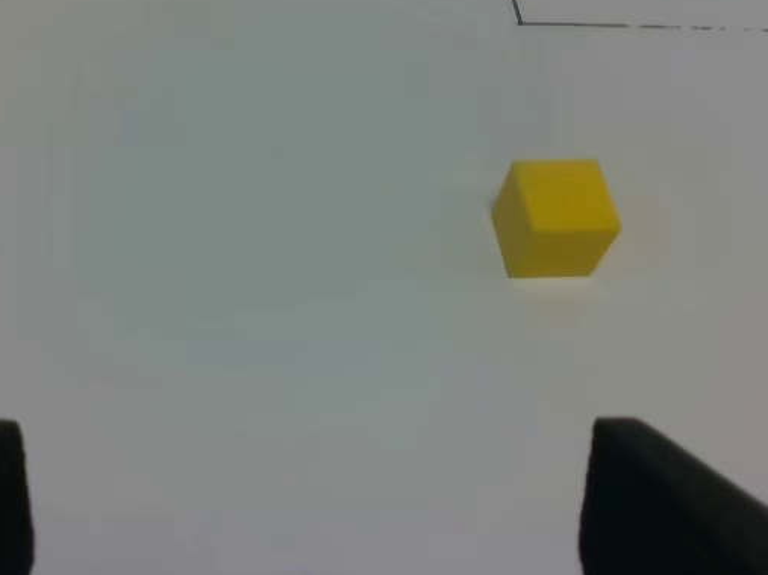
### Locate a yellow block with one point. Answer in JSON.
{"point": [555, 217]}

